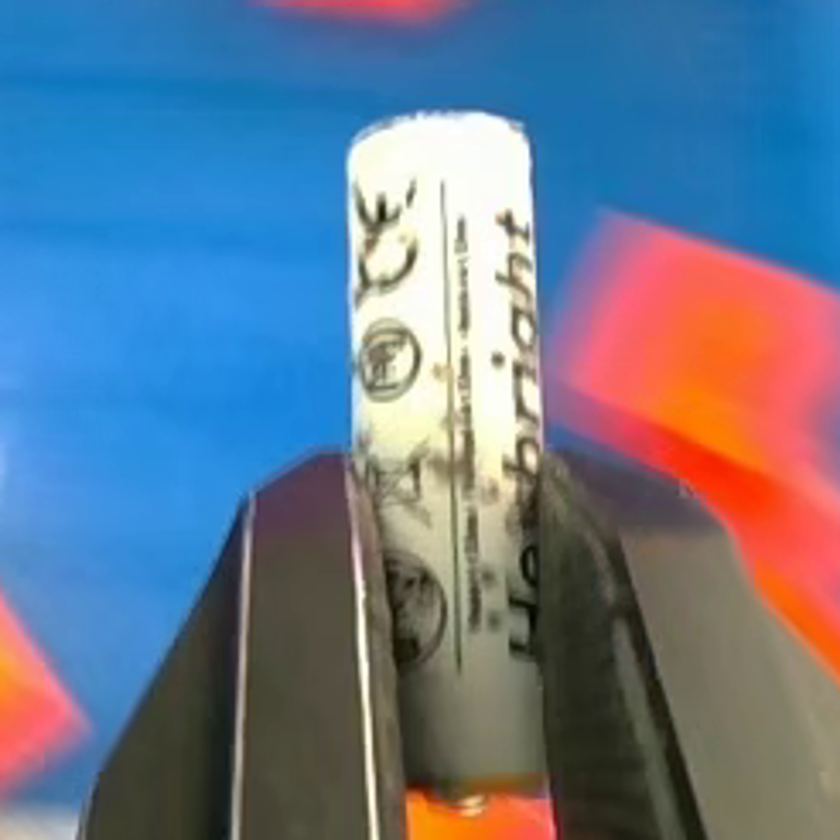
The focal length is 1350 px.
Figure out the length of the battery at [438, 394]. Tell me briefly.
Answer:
Lengthwise, the battery at [438, 394] comes in at around 2 inches.
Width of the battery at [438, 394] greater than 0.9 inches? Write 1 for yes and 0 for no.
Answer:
0
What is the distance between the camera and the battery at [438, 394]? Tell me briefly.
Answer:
The battery at [438, 394] lies at roughly 4 inches from the camera.
